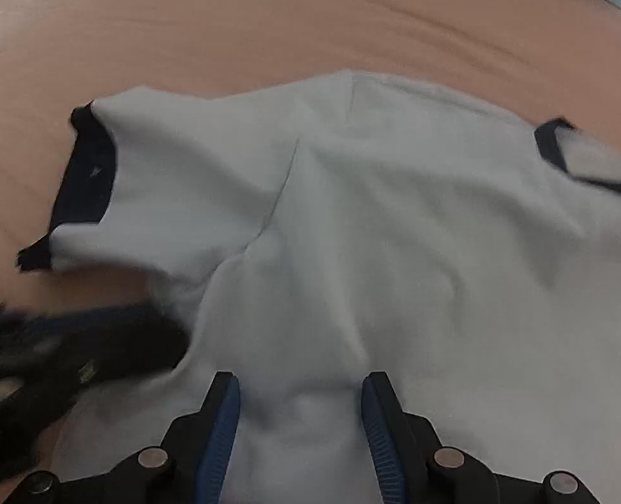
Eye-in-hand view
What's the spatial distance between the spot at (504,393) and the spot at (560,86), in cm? ~22.8 cm
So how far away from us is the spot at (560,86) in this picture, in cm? ~22.8 cm
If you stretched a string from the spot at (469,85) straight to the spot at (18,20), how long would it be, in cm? ~55.5 cm
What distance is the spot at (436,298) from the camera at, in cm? ~15.1 cm
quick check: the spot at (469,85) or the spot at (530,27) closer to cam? the spot at (469,85)
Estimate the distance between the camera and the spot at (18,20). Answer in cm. ~35.5 cm
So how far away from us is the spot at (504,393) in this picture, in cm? ~13.5 cm
